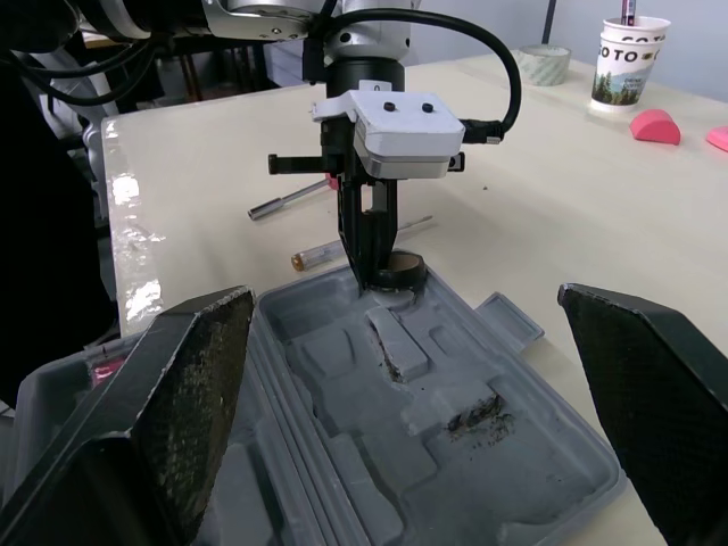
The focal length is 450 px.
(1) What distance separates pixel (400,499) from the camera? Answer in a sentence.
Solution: The z-distance from the camera to pixel (400,499) is 19.0 centimeters.
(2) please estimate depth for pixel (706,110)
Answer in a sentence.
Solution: Pixel (706,110) sits 57.3 centimeters from the camera.
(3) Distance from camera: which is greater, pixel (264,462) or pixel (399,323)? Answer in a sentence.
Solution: Depth comparison of pixel (264,462) and pixel (399,323): the farther is pixel (399,323).
